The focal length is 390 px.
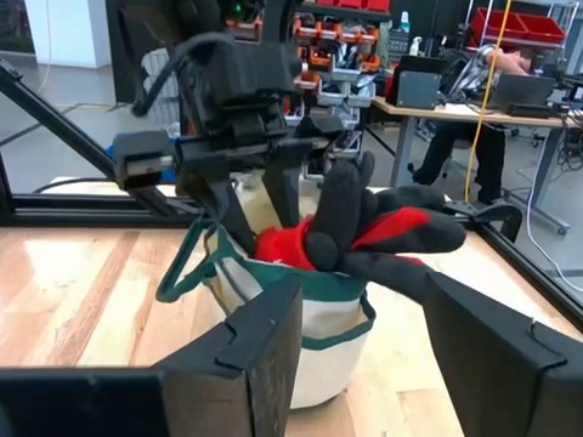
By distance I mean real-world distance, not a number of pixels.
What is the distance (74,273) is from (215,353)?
48.7 centimetres

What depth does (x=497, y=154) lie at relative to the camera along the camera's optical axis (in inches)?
104.65

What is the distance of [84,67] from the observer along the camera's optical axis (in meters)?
4.89

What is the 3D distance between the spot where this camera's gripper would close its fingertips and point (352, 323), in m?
0.17

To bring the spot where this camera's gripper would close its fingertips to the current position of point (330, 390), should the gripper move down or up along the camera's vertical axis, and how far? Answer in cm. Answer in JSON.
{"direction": "down", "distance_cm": 11.8}

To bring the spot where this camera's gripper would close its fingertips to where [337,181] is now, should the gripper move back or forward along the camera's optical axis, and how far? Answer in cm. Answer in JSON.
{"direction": "forward", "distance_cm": 12.9}

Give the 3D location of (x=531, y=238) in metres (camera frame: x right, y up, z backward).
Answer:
(1.594, -0.134, -2.468)

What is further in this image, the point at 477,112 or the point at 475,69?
the point at 475,69

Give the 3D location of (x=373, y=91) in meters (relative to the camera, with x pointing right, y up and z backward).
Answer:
(0.451, 0.694, -2.117)

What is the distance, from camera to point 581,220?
2814 mm

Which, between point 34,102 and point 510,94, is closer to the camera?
point 34,102

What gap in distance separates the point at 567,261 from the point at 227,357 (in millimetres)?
2775

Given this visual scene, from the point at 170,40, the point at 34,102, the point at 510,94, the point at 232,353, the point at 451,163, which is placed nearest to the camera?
the point at 232,353

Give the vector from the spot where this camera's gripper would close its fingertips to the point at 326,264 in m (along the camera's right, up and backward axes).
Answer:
(0.003, -0.010, -0.140)

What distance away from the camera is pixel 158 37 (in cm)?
28.7

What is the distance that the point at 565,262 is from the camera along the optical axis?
7.306 feet

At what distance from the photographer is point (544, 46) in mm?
4275

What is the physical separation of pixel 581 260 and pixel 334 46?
1960 millimetres

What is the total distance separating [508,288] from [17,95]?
0.67 metres

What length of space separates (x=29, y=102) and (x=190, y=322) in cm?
33.3

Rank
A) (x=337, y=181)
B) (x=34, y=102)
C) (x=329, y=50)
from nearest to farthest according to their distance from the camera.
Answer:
(x=337, y=181) < (x=34, y=102) < (x=329, y=50)

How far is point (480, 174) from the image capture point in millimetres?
2766

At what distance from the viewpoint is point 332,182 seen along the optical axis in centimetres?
23.9

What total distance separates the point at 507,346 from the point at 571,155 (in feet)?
10.92

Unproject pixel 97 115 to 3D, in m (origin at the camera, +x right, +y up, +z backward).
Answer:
(-1.776, 0.945, -3.757)

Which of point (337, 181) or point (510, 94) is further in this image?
point (510, 94)

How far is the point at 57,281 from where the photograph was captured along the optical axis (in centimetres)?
46.8
